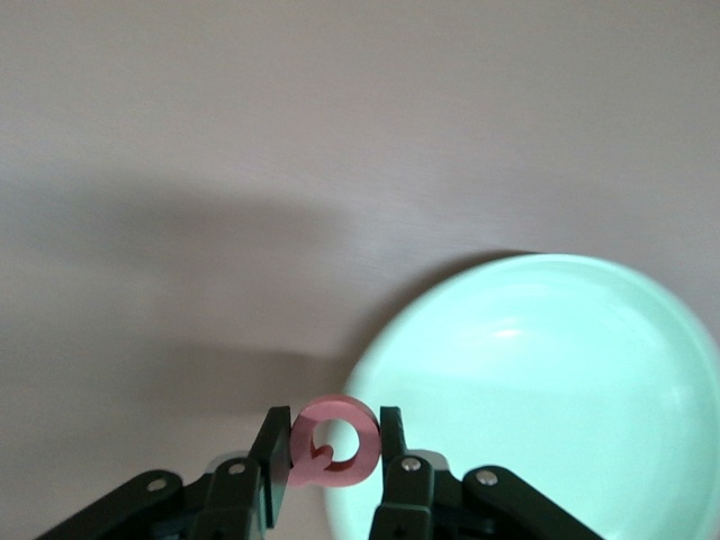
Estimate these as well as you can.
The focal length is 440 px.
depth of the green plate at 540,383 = 0.217 m
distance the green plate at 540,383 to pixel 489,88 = 0.147 m
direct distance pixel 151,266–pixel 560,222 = 0.198 m
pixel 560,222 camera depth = 0.219 m
